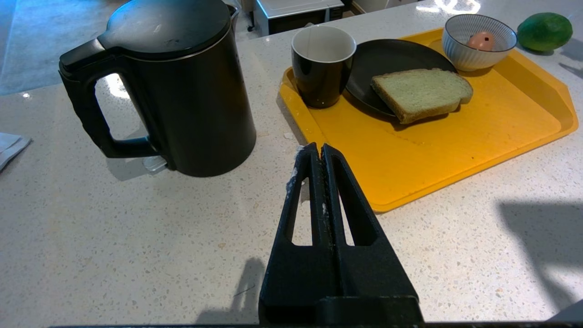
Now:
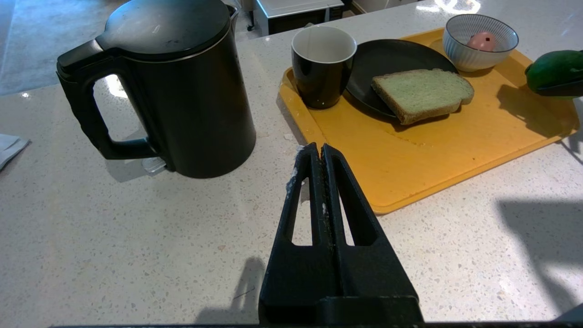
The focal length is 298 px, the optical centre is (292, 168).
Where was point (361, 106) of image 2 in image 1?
[361, 105]
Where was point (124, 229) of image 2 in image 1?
[125, 227]
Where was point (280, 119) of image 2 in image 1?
[280, 118]
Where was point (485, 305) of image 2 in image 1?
[484, 303]
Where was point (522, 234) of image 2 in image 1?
[521, 233]
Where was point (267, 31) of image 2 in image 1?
[267, 31]
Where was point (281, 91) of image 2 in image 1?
[281, 91]
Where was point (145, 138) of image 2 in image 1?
[146, 137]
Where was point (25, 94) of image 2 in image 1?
[26, 94]
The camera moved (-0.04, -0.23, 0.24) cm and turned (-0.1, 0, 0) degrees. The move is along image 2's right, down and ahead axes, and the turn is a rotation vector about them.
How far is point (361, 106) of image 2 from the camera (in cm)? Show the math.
In image 1: (361, 105)
Lens distortion: small
With the camera's turn undone = (361, 105) rotated by (0.1, 0, 0) degrees = (361, 104)
Parallax in y = 104 - 106 = -2 px, too small to triangulate
Depth by eye ≈ 47.8 cm
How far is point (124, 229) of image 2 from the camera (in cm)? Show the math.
In image 1: (125, 227)
Lens distortion: small
With the camera's turn undone = (125, 227) rotated by (0.1, 0, 0) degrees = (125, 226)
Parallax in y = 226 - 229 = -3 px, too small to triangulate
Depth by eye ≈ 35.6 cm
